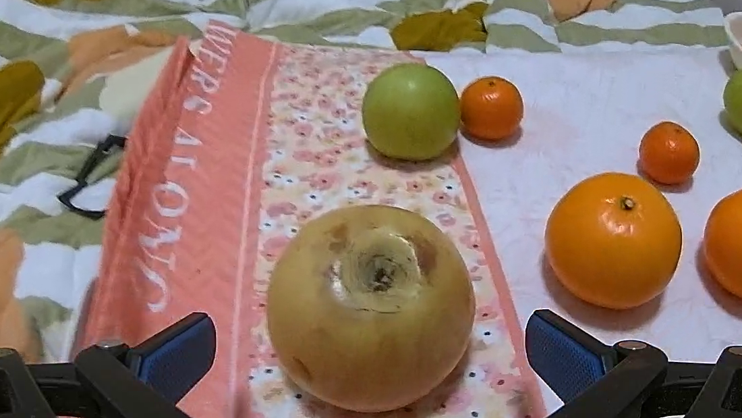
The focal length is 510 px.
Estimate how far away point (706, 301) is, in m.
0.194
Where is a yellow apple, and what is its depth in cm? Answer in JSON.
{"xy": [368, 300], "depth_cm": 14.3}
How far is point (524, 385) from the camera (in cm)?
17.6
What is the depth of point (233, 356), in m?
0.191
